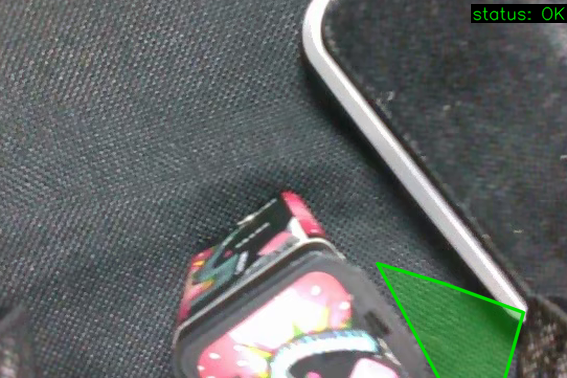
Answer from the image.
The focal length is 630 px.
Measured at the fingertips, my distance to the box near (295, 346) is 0.7 cm.
